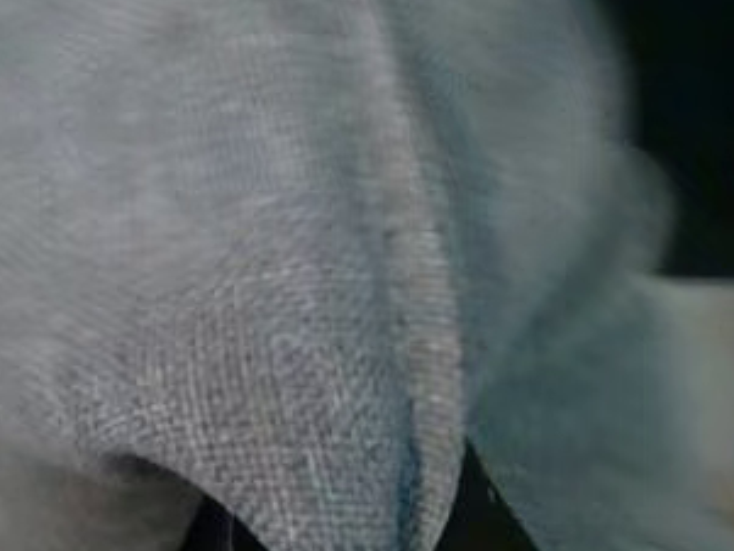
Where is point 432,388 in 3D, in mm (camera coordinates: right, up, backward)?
(5, -9, -77)

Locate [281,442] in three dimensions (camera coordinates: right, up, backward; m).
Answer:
(-0.006, -0.012, -0.070)

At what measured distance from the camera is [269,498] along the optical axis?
70mm

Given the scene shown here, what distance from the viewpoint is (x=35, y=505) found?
3.81 inches

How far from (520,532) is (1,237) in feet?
0.197

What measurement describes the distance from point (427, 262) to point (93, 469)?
33mm

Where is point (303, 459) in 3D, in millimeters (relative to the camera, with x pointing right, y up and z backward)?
(-5, -13, -70)

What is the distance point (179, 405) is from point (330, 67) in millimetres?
40

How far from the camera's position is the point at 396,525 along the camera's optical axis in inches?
2.79

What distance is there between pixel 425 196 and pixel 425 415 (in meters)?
0.022

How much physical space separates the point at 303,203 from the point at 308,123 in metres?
0.011

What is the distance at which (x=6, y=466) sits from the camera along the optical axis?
96 millimetres

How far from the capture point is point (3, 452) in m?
0.094

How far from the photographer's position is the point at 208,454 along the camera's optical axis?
2.82 inches

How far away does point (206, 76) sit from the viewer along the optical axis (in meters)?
0.097

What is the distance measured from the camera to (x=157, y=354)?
0.247 ft

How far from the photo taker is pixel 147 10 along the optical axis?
0.108 metres
